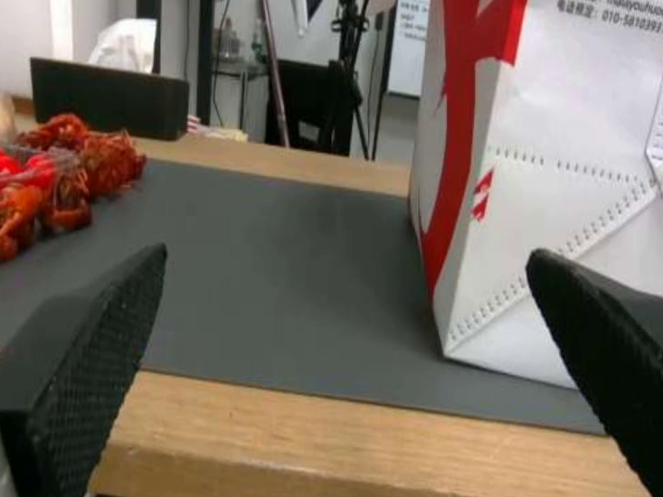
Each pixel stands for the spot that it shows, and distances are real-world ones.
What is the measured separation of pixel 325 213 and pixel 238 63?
153.0 centimetres

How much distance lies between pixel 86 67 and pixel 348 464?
2.270ft

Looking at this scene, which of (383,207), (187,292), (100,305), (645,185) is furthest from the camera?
(383,207)

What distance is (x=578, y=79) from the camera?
0.715 feet

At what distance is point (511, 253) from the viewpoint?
0.24 meters

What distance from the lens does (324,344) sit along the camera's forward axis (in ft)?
0.83

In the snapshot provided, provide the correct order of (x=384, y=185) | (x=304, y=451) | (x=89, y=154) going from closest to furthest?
(x=304, y=451) < (x=89, y=154) < (x=384, y=185)

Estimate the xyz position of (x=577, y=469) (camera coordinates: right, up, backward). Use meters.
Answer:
(0.105, -0.071, -0.196)

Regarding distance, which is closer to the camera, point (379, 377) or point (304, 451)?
point (304, 451)

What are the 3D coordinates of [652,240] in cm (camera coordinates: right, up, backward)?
(16.1, 0.3, -23.0)

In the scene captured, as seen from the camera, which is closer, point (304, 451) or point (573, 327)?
point (573, 327)

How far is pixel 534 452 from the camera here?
0.20 m

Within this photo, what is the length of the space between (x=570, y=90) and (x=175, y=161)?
502 mm

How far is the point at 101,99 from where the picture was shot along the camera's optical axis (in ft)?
2.27

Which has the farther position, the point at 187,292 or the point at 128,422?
the point at 187,292

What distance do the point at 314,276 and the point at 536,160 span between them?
16.6 cm

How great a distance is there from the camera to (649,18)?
0.21 metres

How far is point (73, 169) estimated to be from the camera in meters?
0.39

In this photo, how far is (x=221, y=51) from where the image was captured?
1826 millimetres

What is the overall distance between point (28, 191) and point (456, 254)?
293 mm

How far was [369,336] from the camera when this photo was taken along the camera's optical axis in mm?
268

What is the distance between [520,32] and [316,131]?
2.61 m

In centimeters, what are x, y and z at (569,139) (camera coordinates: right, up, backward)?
(11.7, 4.0, -22.4)
